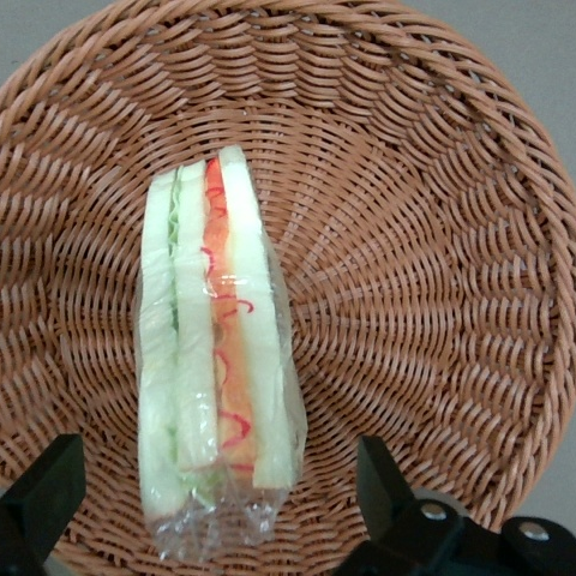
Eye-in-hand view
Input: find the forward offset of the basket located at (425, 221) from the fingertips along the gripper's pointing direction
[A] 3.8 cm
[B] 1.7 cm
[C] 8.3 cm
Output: [C]
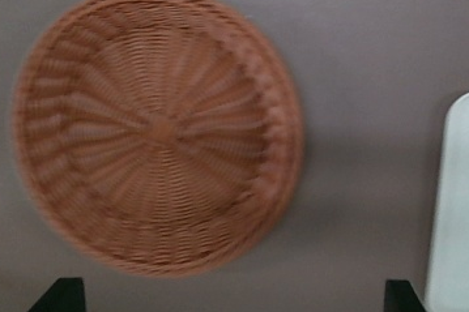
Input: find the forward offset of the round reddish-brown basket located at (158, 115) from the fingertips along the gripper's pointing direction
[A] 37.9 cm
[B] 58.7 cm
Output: [A]
